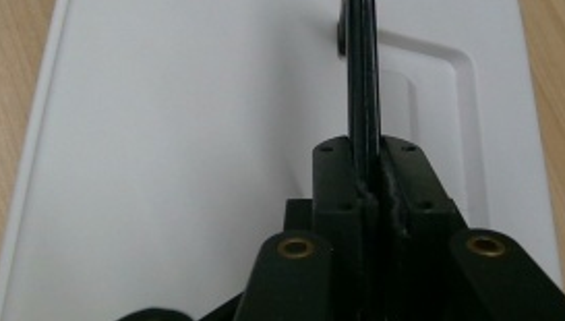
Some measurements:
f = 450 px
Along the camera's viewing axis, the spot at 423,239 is 7.6 cm out.
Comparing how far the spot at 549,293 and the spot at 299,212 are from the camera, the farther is the spot at 299,212.
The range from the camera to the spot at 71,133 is 14.3 cm.
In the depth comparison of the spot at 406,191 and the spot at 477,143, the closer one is the spot at 406,191.
